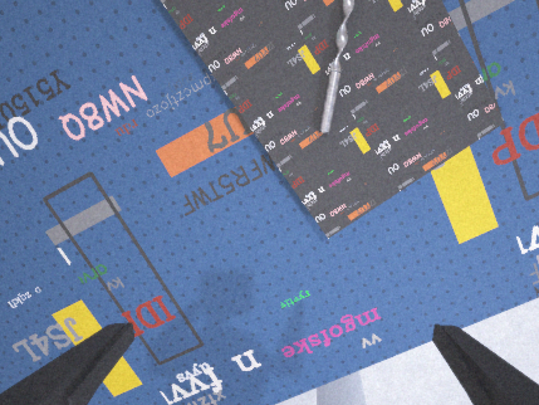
Operator: wrist view, how much up or down to line the jaws with the spot at column 97, row 47? Use a full sentence.
Robot: In the wrist view, the vertical jog that puts the tool tip in line with the spot at column 97, row 47 is 10.7 centimeters up.
Operator: What's the left/right, up/down, in/out move that gets the jaws onto the drill bit? Use a full sentence.
Robot: The TCP reaches the drill bit after a tool-frame translation of 3.1 centimeters to the right, 8.8 centimeters up and 18.2 centimeters forward.
Operator: distance gripper fingertips→the book? Use a full sentence.
Robot: The separation between the fingertips and the book measures 20.9 centimeters.
Operator: Identify the one nearer the gripper fingertips: the spot at column 314, row 167 or the spot at column 490, row 81. Use a full sentence.
Robot: The hand is nearer to either the spot at column 314, row 167 or the spot at column 490, row 81, and that one is the spot at column 314, row 167.
Operator: Is the gripper currently to the right of the spot at column 97, row 47, so that it must move left?
Robot: yes
Operator: Along the gripper's pointing direction, how far is the fingertip plane from the spot at column 97, row 47? Use a full sentence.
Robot: The approach-axis offset between the TCP and the spot at column 97, row 47 is 21.5 centimeters.
